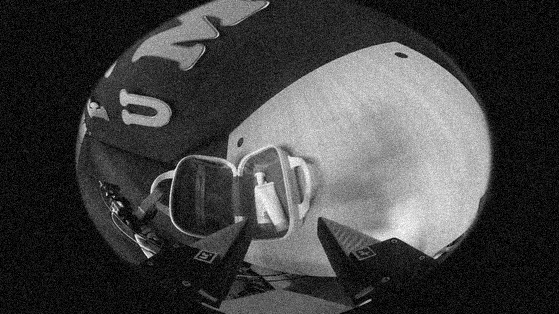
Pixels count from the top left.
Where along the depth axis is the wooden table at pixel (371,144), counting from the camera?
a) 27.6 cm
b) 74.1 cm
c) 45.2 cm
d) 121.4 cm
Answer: a)
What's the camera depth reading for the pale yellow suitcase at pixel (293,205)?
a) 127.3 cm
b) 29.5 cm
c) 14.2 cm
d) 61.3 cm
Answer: b)
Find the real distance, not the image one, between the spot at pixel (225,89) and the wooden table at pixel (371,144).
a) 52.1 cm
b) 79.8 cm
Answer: a)
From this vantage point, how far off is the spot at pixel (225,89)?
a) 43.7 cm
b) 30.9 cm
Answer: a)
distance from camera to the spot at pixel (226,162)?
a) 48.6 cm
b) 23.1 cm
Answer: a)
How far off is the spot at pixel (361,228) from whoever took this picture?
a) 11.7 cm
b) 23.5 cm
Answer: b)
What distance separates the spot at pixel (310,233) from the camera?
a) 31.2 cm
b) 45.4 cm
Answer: a)
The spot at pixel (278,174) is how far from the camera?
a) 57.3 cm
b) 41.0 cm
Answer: b)
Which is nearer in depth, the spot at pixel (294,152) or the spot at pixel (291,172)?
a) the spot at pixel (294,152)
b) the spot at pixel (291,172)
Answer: b)
